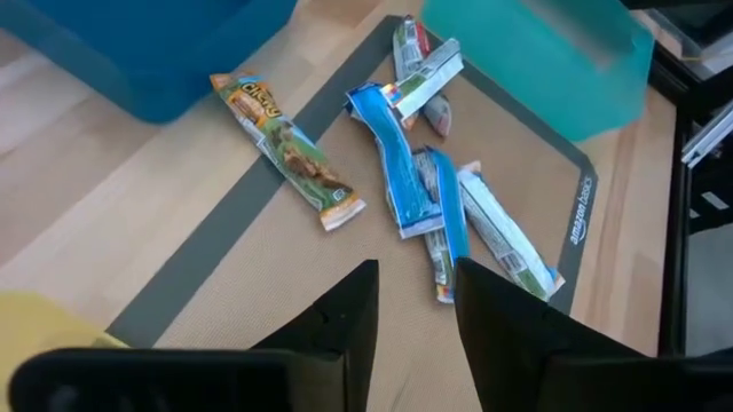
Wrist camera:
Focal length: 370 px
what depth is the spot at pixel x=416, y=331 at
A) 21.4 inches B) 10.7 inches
B

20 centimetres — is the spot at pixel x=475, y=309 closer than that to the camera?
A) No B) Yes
B

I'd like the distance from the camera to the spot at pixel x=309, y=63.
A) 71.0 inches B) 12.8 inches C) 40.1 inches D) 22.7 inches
B

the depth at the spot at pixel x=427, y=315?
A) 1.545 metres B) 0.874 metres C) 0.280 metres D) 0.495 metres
C

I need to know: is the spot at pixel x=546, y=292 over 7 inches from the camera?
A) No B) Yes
B

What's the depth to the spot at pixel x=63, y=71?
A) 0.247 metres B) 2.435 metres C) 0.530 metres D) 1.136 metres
A

